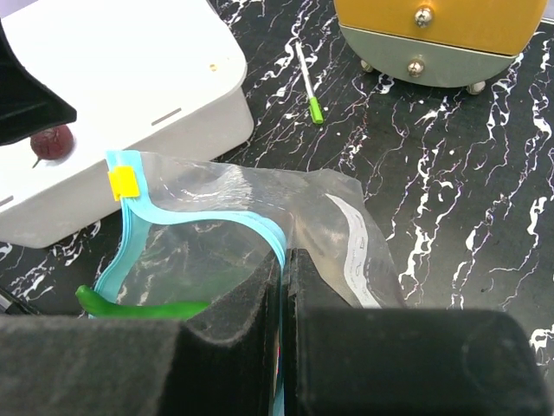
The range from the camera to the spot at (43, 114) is 32.4 centimeters.
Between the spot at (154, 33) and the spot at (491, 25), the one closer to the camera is the spot at (491, 25).
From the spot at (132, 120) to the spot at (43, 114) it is 31.1 centimeters.
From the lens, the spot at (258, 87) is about 59.5 centimeters away.
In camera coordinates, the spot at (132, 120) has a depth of 62.5 centimeters.
